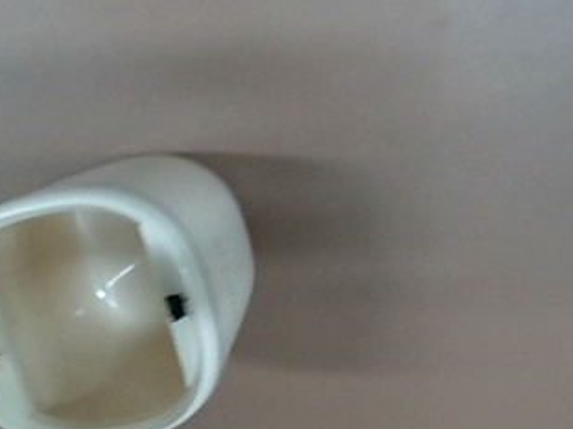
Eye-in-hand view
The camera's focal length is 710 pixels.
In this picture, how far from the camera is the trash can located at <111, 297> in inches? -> 17.2
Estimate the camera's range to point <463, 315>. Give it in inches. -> 18.3
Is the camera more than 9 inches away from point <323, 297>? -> Yes.
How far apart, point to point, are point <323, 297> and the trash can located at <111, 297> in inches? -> 5.3
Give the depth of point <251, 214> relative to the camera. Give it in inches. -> 18.4
